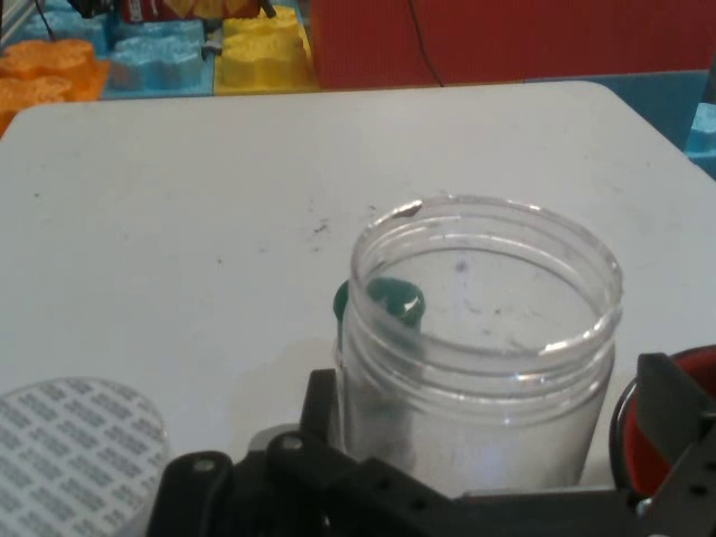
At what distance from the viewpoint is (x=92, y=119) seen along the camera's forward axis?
2.010 feet

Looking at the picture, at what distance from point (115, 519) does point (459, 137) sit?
49.5 cm

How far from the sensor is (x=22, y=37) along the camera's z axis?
0.979 m

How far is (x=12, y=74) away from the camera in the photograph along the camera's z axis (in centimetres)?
84.9

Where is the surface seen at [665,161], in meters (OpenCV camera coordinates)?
(0.256, -0.089, 0.576)

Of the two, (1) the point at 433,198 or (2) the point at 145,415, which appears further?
(1) the point at 433,198

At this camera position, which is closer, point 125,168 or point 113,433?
point 113,433

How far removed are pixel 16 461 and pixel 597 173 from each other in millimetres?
487

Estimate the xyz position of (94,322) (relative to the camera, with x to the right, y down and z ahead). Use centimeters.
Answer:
(-15.5, 3.3, 39.6)

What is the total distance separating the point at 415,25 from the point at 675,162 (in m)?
0.428

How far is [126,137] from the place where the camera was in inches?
23.10

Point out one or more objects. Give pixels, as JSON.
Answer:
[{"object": "clear plastic jar", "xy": [481, 324]}, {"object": "green cap", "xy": [386, 303]}]

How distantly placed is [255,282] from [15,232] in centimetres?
17.7

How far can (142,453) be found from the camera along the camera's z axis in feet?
0.594

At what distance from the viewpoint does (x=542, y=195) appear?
0.526 metres

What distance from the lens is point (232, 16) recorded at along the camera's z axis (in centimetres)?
103.1

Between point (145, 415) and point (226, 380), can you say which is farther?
point (226, 380)

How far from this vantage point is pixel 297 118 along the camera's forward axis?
0.628 m
